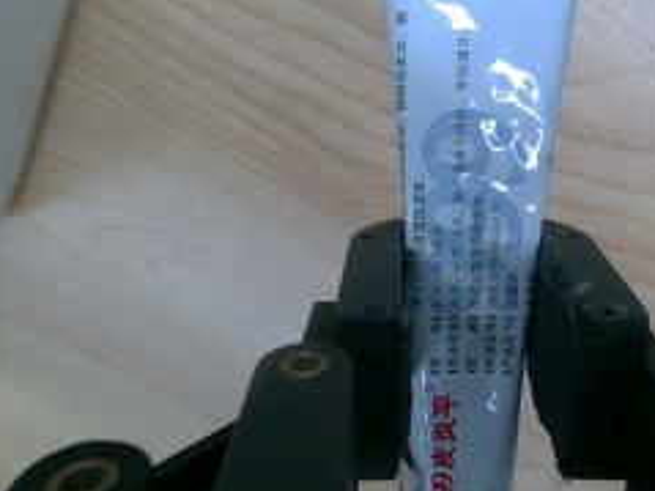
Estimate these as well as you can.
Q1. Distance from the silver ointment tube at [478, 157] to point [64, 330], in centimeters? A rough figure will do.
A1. Around 19 centimeters, point to point.

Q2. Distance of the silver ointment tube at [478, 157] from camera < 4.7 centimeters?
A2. nope

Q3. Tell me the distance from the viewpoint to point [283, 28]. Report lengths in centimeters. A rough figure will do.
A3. The camera is 18 centimeters from point [283, 28].

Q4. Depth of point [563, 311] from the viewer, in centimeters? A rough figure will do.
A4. 8 centimeters, roughly.

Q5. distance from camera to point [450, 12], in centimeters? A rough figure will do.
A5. 8 centimeters.

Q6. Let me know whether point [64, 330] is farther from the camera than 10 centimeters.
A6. yep

